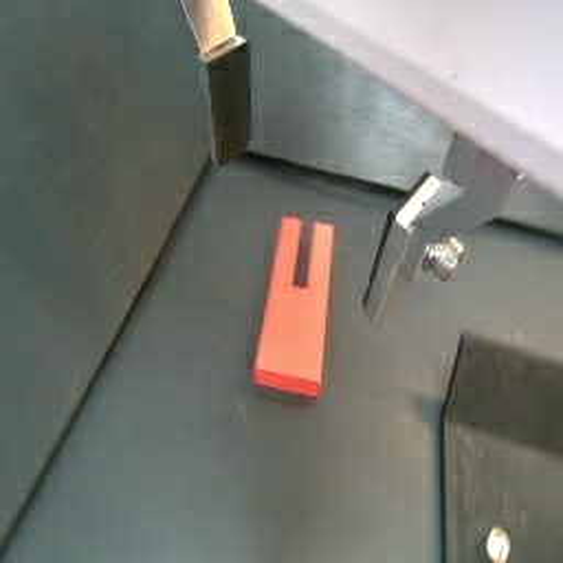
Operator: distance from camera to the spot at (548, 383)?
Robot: 7.4 inches
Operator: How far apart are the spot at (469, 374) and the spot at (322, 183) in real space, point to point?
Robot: 6.8 inches
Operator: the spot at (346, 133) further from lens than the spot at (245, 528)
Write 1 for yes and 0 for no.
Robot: 1
